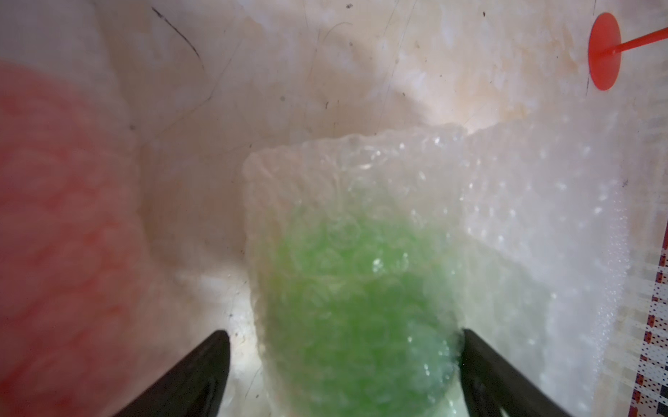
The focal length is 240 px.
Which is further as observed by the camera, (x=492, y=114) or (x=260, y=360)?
(x=492, y=114)

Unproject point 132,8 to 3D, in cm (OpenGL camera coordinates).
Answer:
(-8.5, 7.9, -10.3)

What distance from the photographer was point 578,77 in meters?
0.245

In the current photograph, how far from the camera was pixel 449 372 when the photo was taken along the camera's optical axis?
0.084 metres

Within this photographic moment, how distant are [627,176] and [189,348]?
20.41 inches

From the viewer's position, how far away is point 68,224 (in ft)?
0.336

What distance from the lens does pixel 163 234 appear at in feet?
0.380

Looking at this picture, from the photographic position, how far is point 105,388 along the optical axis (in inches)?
4.45

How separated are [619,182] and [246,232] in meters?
0.461

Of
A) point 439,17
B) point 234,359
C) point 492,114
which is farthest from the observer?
point 492,114

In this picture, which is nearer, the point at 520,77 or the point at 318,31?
the point at 318,31

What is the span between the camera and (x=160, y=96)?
0.110 metres

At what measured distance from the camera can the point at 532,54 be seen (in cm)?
21.1

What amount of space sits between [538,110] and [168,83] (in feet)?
0.961

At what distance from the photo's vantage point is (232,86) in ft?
0.397

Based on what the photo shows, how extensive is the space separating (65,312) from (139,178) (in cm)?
6.0

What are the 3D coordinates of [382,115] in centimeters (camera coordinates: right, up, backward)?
(3.2, 5.7, -15.6)
